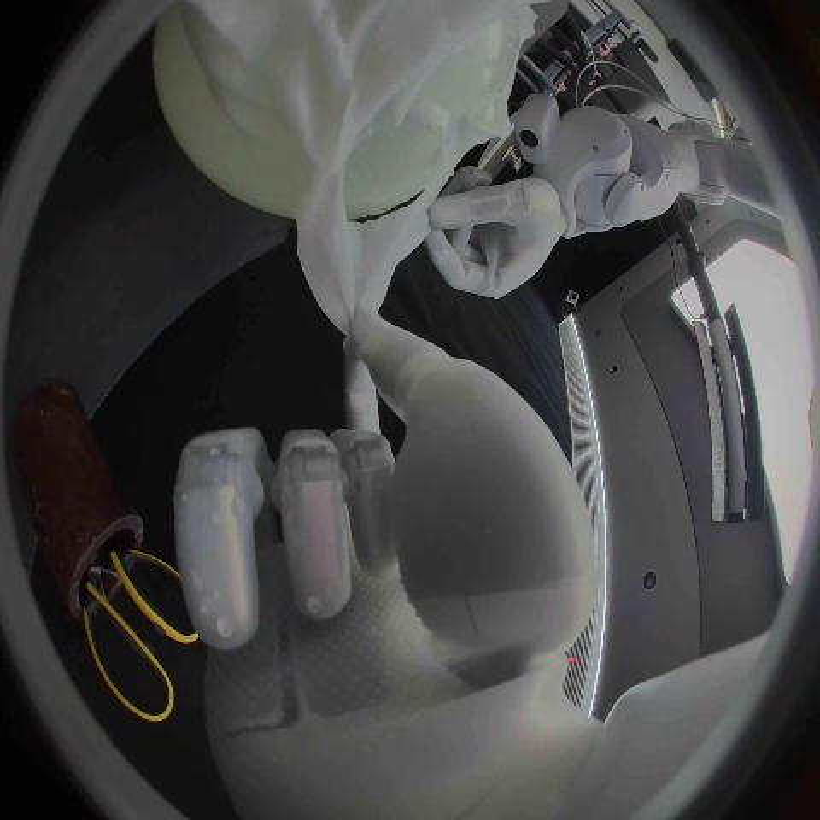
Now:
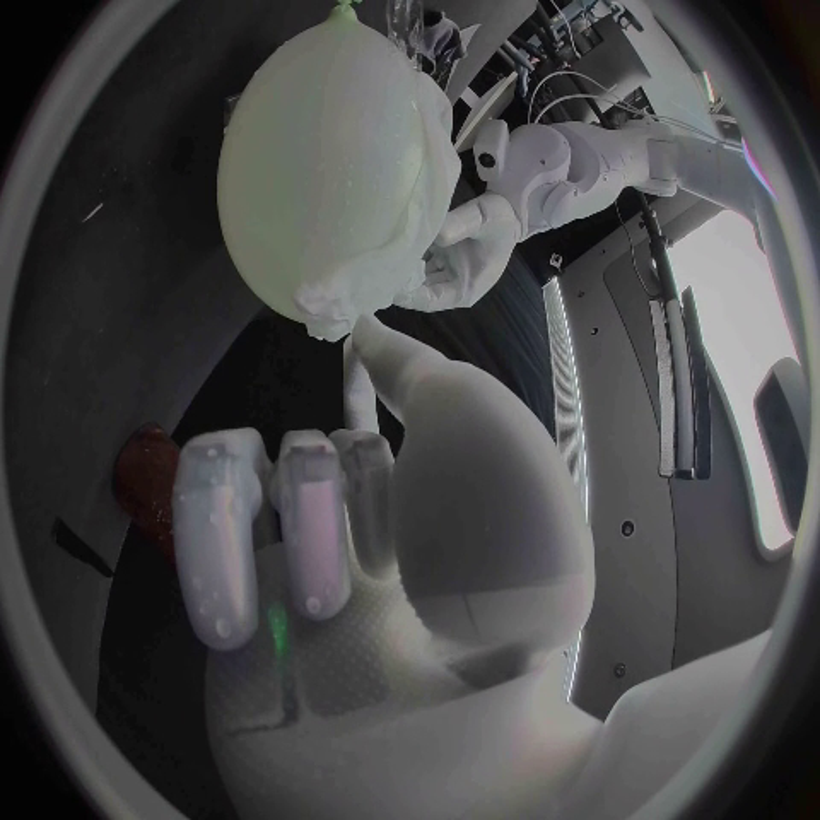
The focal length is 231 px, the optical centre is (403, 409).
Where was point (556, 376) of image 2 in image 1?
[572, 418]
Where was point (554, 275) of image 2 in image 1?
[570, 313]
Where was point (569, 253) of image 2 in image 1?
[588, 290]
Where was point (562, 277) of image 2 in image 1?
[579, 315]
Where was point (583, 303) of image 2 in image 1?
[600, 341]
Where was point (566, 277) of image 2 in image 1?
[582, 315]
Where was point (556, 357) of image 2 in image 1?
[572, 398]
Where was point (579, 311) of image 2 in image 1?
[597, 349]
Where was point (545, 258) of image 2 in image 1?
[562, 295]
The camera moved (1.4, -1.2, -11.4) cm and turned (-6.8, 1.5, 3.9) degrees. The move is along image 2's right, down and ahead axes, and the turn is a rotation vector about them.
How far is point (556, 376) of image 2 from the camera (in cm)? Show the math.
Match in image 1: (572, 418)
Lens distortion: too large to triangulate
Depth ≈ 170.7 cm
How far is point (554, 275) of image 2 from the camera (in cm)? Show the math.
Match in image 1: (570, 313)
Lens distortion: too large to triangulate
Depth ≈ 219.7 cm
